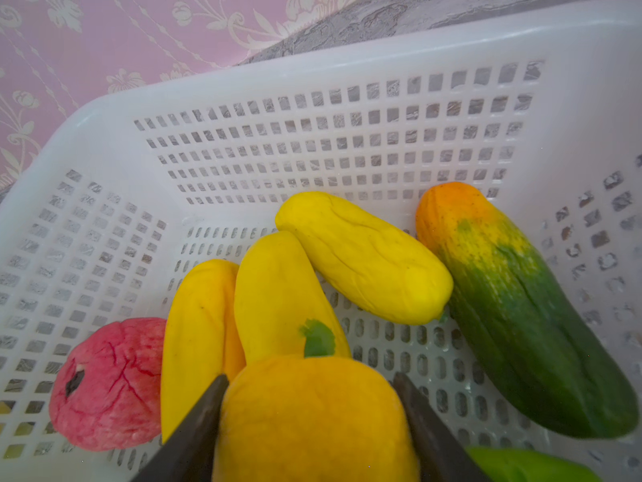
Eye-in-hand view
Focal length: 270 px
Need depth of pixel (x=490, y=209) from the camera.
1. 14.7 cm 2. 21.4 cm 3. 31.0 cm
1.
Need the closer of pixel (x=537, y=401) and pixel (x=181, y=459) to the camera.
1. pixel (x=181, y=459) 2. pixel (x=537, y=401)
1.
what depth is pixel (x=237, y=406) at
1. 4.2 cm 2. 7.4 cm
2.
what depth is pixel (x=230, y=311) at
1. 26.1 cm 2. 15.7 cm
2.
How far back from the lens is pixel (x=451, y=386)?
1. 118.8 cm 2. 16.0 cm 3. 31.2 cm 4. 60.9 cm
2.
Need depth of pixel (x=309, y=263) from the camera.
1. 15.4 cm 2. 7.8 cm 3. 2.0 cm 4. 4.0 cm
1.
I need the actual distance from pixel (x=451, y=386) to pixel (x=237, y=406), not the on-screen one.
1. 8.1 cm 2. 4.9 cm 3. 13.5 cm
3.
